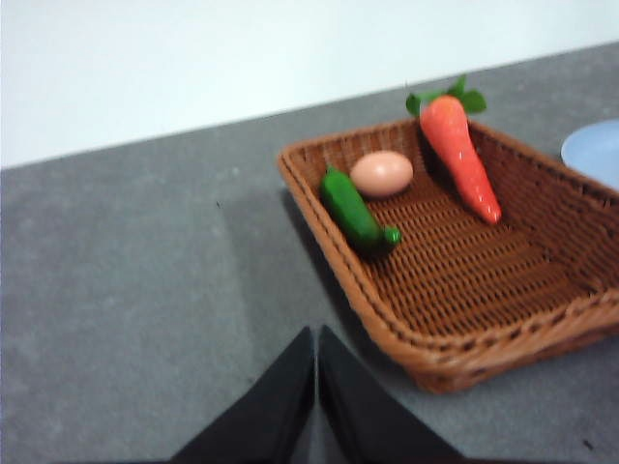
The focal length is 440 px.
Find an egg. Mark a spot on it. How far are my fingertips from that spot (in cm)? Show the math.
Where the fingertips would meet: at (320, 337), depth ≈ 12.3 cm
Egg: at (381, 174), depth ≈ 39.9 cm
Forward = object depth - fingertip depth = 39.9 - 12.3 = 27.6 cm
Right of the fingertips ≈ 5.8 cm
Down from the fingertips ≈ -8.3 cm
Straight-line distance = √(forward² + right² + down²) = √(27.6² + 5.8² + (-8.3)²) = 29.4 cm
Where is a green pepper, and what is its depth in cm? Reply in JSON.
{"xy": [340, 197], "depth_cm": 37.5}
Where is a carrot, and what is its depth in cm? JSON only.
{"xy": [443, 121], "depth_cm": 40.3}
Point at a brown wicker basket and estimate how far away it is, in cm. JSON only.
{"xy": [474, 300], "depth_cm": 29.6}
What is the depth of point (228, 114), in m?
0.724
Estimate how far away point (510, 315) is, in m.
0.281
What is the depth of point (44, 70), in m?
0.615
